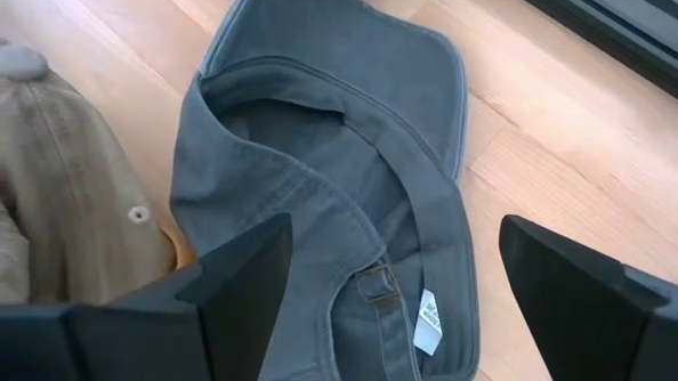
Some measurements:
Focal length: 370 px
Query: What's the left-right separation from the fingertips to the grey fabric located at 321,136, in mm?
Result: Best guess: 39 mm left.
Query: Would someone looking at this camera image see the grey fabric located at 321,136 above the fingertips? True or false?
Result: True.
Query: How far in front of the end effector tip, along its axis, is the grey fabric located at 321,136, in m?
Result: Roughly 0.145 m.
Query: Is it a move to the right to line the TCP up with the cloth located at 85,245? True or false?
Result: false
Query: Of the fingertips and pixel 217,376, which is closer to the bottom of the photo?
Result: Pixel 217,376 is nearer the bottom of the photo than the fingertips.
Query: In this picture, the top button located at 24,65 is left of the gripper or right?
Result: Looks like left.
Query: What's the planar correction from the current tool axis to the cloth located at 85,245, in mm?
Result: The sideways and vertical offset from the gripper's axis to the cloth located at 85,245 is 131 mm left and 29 mm down.
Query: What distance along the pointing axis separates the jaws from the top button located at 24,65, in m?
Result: I'd say 0.059 m.
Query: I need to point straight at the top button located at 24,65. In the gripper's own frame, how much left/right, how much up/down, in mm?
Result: It's 149 mm left and 45 mm up in the gripper's frame.
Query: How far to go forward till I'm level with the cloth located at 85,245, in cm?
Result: 4.2 cm.
